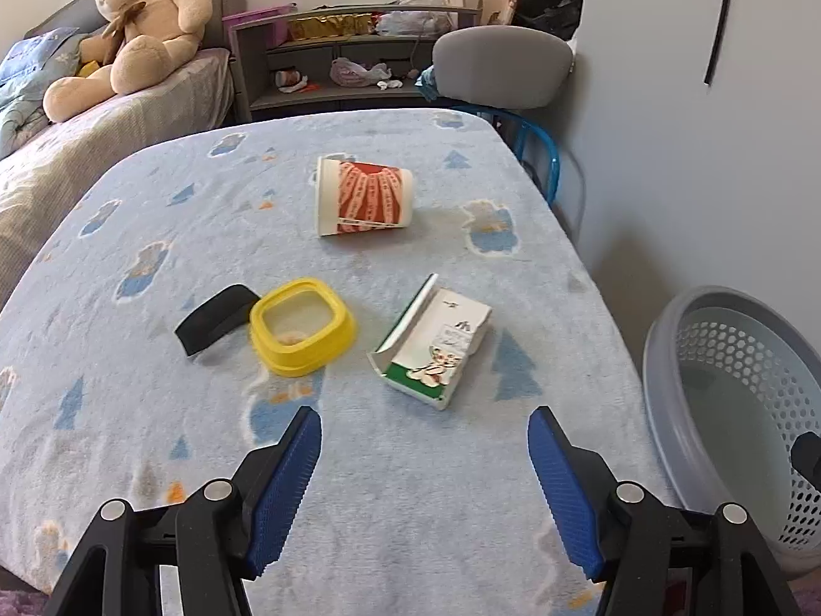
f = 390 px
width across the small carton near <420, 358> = 4.6 centimeters
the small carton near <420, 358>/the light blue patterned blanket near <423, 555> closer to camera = the light blue patterned blanket
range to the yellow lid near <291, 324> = 26.0 centimeters
